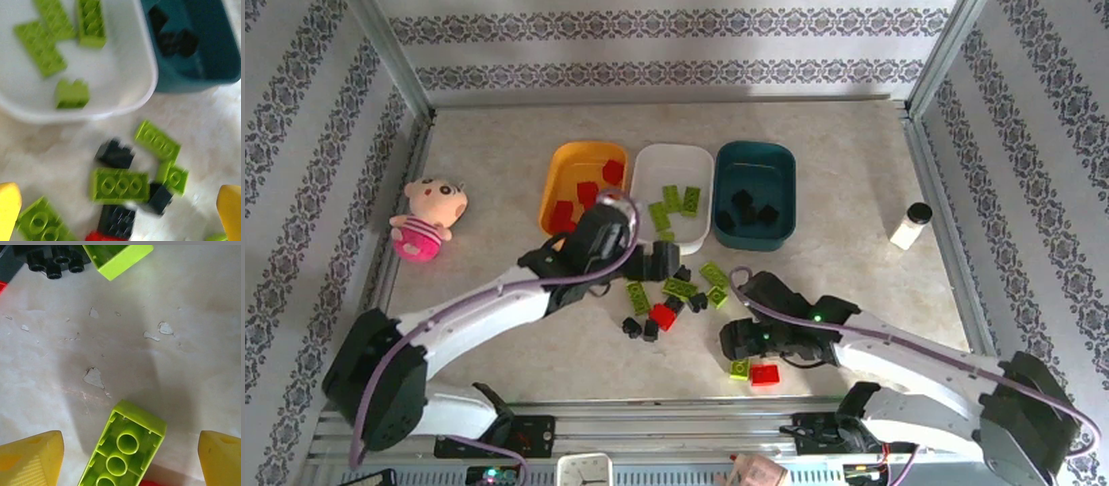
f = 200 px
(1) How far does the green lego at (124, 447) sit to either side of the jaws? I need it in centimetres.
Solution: 0.3 cm left
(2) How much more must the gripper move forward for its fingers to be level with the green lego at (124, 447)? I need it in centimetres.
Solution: 1.6 cm
